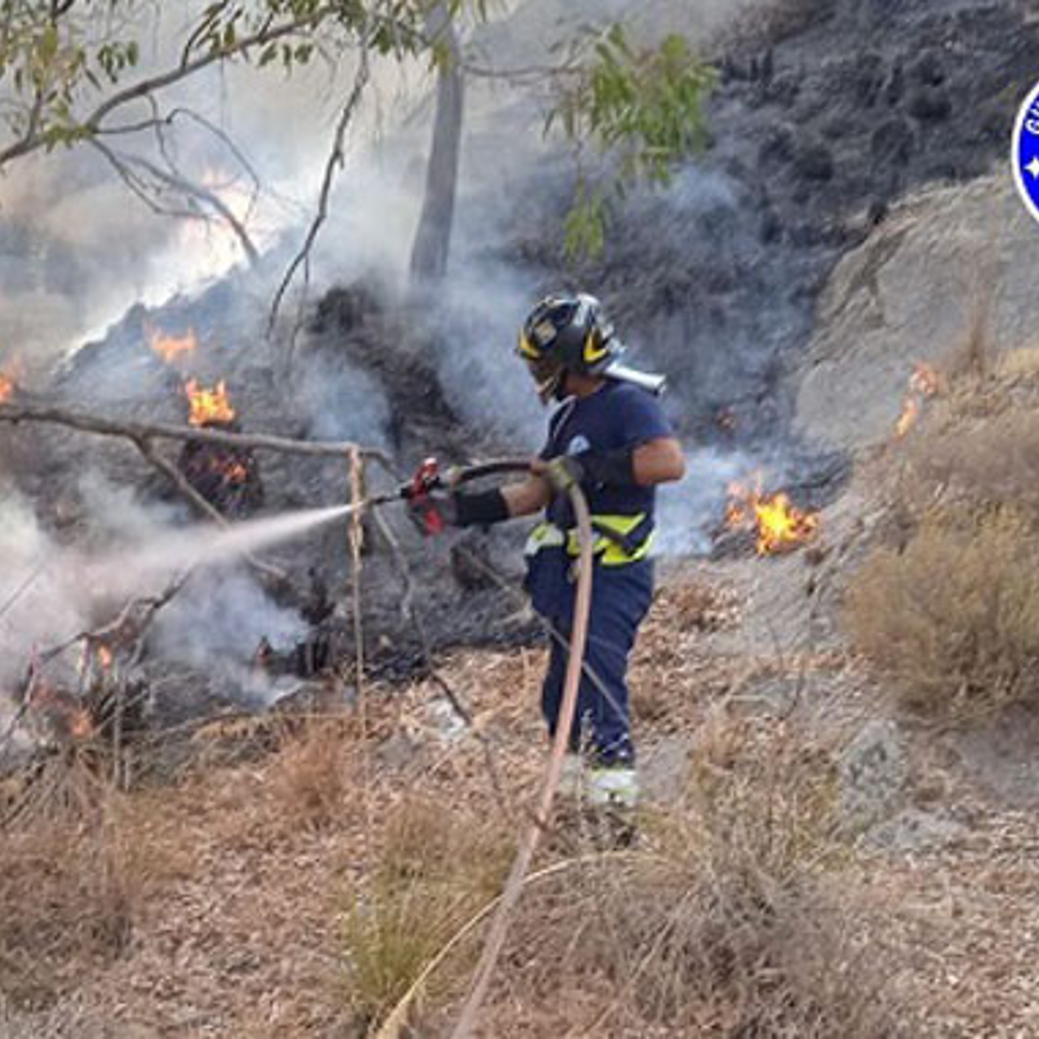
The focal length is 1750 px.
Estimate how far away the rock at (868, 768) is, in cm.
609.0
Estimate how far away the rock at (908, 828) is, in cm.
582.4
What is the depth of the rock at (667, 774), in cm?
668.4
